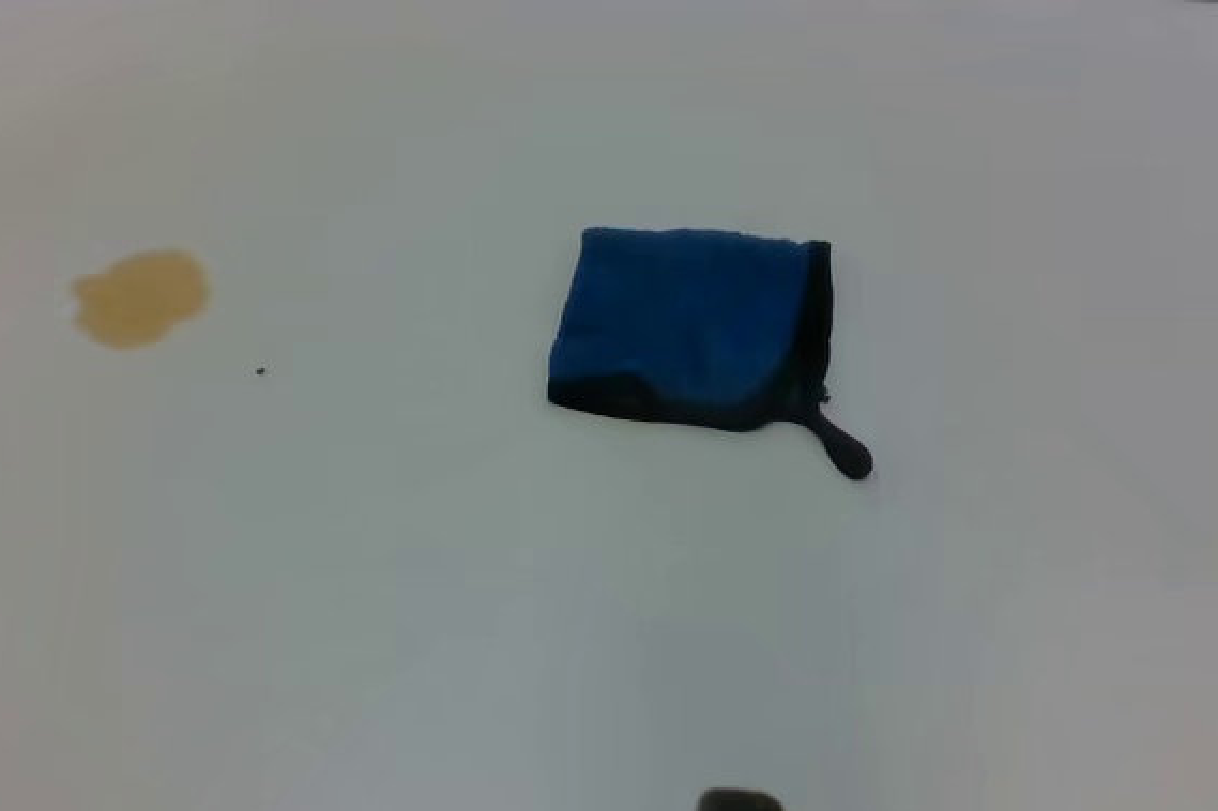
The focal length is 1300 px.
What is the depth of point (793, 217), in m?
0.647
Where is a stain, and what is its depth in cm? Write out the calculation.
Location: (144, 298)
Opposite edges: (80, 326), (203, 272)
Size in pixels = √((203 − 80)² + (326 − 272)²) = 134 px
Physical size ≈ 6.3 cm
Distance = focal length × physical size ÷ size in pixels = 1300 × 6.3 ÷ 134 = 61.1 cm
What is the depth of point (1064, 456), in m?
0.571
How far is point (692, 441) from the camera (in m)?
0.576
